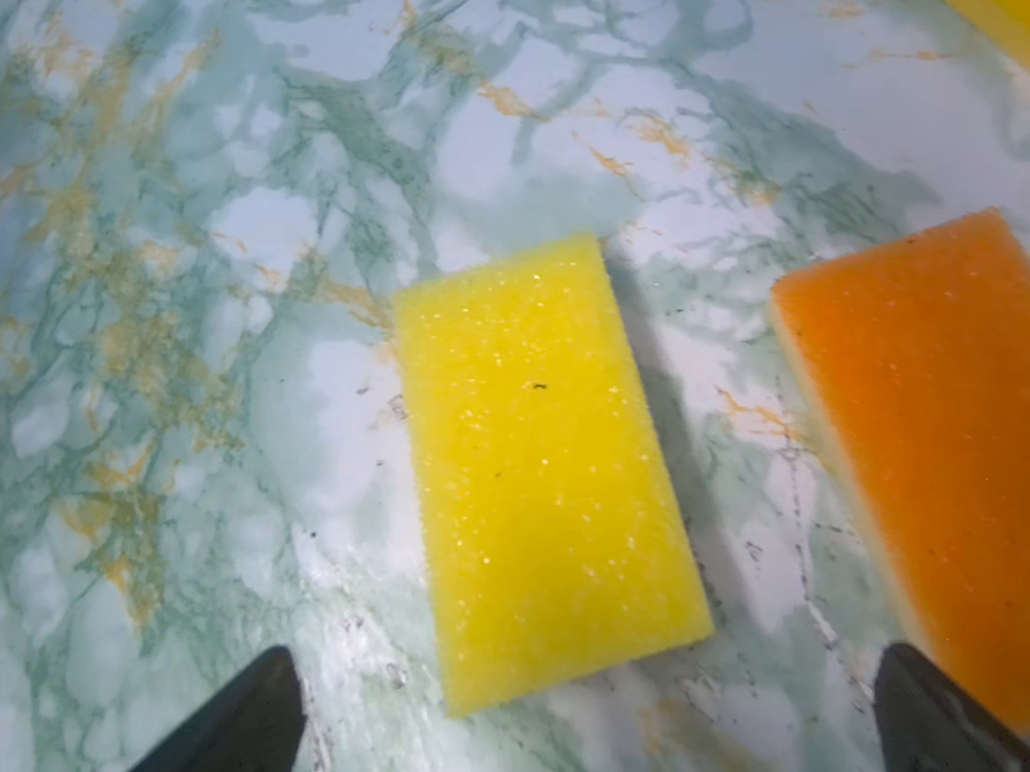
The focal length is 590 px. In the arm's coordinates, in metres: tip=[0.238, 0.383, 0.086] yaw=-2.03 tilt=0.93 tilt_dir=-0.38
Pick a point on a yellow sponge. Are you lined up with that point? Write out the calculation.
Yellow sponge: at (559, 557)
Spot straight below the gripper: (590, 675)
Gap right in the image ≈ -0.007 m
Gap up in the image ≈ 0.026 m
Image right, in the arm's axes = (cos(yaw), sin(yaw)) = (cos(-2.03), sin(-2.03)) = (-0.443, -0.896)
Image up, in the arm's axes = (-sin(yaw), cos(yaw)) = (0.896, -0.443)
Move = gap right × image right + gap up × image up = -0.007 × (-0.443, -0.896) + 0.026 × (0.896, -0.443) = (0.026, -0.005) m
Goal = tip + move = (0.238, 0.383) + (0.026, -0.005) = (0.264, 0.378) m
Length of the move = √(0.026² + (-0.005)²) = 0.026 m
Lined up (within 0.02 m)? 0.026 ≥ 0.02, so no
